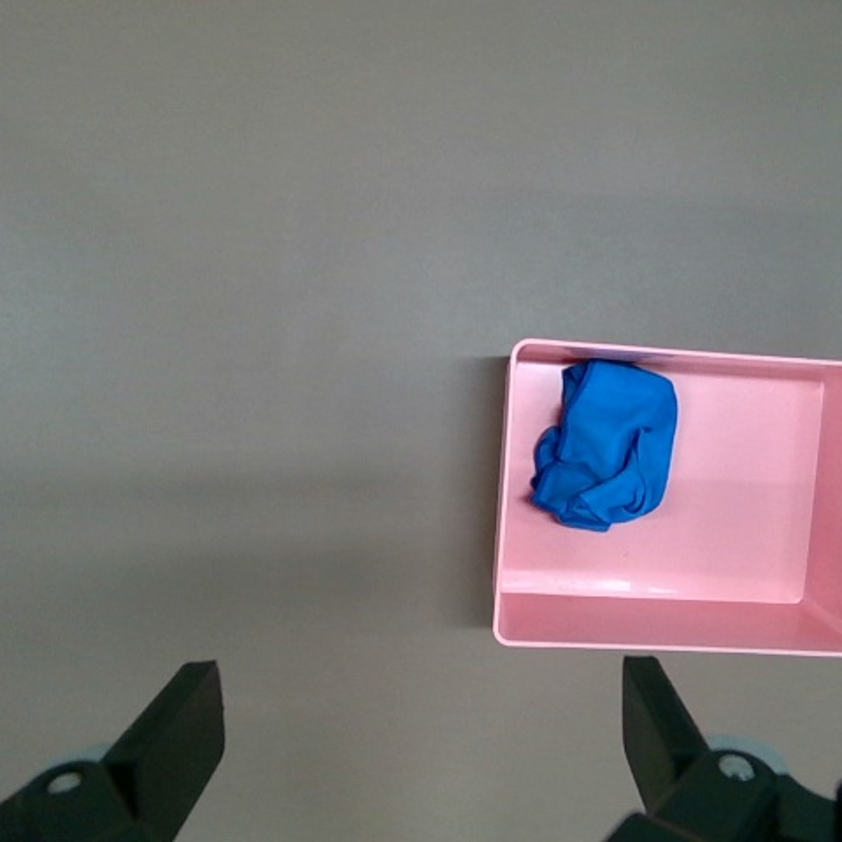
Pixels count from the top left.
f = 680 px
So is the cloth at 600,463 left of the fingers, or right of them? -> Right.
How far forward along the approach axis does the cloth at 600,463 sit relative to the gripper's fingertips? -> 16.6 inches.
